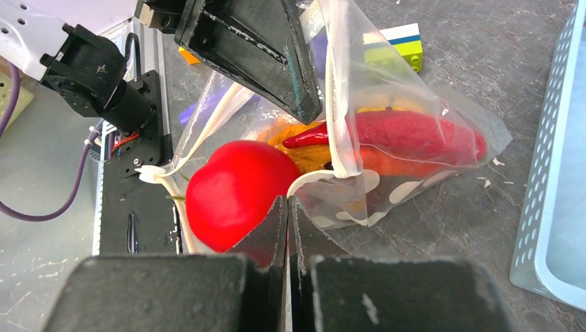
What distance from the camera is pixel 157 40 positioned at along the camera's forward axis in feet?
1.857

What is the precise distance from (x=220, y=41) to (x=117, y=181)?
0.348 meters

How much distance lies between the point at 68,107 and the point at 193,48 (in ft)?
1.776

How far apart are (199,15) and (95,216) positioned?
0.379 metres

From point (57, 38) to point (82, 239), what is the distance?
0.255m

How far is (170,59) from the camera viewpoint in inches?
20.82

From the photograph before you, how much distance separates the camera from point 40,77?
1.106 feet

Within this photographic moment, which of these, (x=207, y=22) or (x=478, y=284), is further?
(x=207, y=22)

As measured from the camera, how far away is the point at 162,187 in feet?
1.312

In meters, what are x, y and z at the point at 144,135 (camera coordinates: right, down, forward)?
(-0.220, -0.048, 0.445)

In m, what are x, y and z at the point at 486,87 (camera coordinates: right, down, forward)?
(0.213, -0.087, 0.324)

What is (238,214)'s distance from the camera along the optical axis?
16.1 centimetres

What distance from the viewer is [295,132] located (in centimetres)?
20.5

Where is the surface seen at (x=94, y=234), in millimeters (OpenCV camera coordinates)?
(-267, 92, 401)

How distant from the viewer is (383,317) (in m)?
0.030

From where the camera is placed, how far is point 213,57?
0.166 meters

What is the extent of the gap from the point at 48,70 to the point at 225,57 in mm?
280

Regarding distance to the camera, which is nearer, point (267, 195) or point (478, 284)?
point (478, 284)

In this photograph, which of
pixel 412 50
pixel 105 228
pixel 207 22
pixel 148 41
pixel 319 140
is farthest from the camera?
pixel 148 41

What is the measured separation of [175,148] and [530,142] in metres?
0.423

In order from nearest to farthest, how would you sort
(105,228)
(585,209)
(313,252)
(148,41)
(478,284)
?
(478,284), (313,252), (585,209), (105,228), (148,41)

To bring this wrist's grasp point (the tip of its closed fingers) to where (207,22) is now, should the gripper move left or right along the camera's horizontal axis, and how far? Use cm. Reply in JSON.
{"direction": "left", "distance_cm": 4.3}

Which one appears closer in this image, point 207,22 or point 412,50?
point 207,22

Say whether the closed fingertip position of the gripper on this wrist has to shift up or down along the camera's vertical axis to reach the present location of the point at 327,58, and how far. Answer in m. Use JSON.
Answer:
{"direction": "up", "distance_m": 0.064}

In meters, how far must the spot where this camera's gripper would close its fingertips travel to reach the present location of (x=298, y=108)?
0.054

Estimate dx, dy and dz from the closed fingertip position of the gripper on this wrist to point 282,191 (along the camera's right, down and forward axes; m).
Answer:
(-0.003, -0.003, 0.018)

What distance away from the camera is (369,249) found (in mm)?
290
